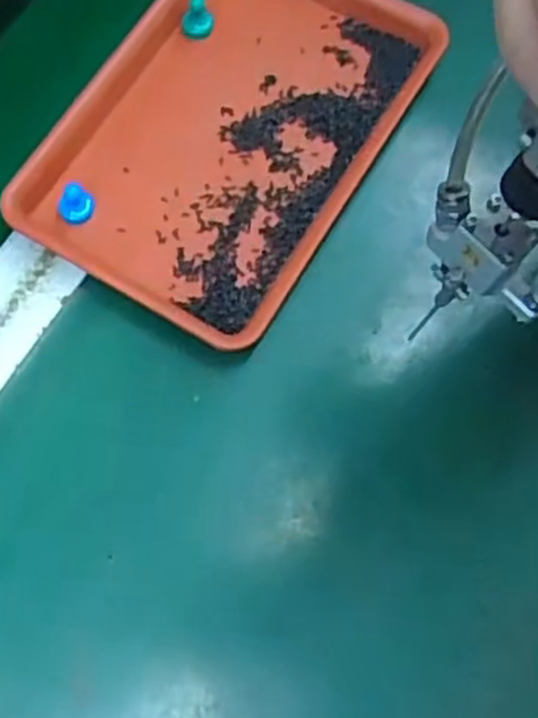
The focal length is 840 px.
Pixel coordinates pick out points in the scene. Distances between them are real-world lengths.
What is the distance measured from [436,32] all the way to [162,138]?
0.168 m

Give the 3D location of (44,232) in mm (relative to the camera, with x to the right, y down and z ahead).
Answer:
(-119, -67, 430)

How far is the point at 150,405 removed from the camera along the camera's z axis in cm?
42.3

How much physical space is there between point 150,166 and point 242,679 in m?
0.271

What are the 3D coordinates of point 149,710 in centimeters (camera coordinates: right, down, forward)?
(-5.5, 15.7, 37.4)

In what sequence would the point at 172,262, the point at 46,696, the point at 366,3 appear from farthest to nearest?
the point at 366,3
the point at 172,262
the point at 46,696

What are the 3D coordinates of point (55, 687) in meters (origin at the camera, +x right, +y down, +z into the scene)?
(-0.096, 0.147, 0.369)

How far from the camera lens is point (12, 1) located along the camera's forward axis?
142.1 cm

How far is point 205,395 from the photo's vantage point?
0.429 metres

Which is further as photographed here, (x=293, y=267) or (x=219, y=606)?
(x=293, y=267)

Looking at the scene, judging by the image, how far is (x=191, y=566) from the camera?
402 mm

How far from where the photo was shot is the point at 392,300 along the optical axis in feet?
1.497

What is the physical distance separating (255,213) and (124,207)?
72mm

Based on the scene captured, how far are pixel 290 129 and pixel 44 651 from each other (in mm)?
305

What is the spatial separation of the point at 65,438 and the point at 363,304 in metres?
0.171

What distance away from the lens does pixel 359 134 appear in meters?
0.477

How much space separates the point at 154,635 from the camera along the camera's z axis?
38.6 cm

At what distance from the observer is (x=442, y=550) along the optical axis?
42.0cm

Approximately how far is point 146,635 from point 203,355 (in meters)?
0.141

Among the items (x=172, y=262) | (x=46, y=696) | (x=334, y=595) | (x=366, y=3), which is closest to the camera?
(x=46, y=696)

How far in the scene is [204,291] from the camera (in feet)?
1.452

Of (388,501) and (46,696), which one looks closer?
(46,696)
